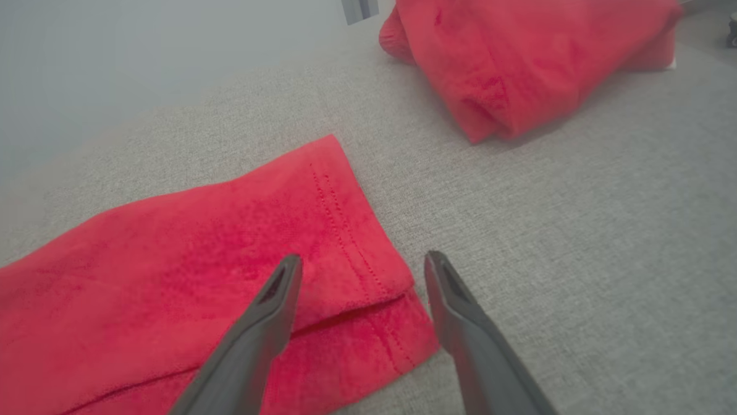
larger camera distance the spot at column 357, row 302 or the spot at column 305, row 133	the spot at column 305, row 133
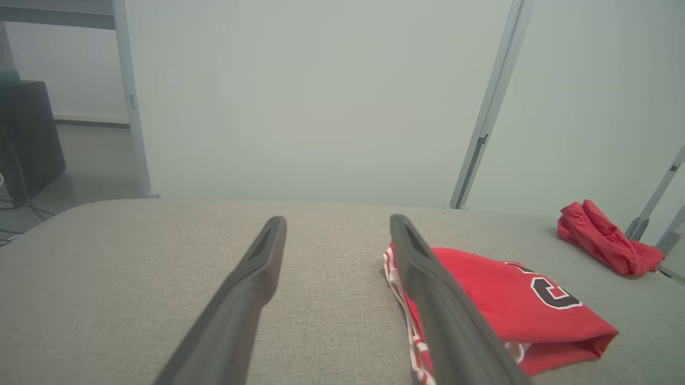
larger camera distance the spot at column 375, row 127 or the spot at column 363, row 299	the spot at column 375, row 127
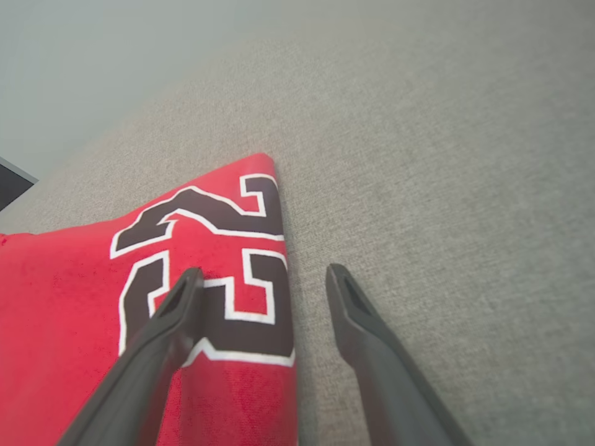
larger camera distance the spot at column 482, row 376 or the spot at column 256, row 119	the spot at column 256, row 119
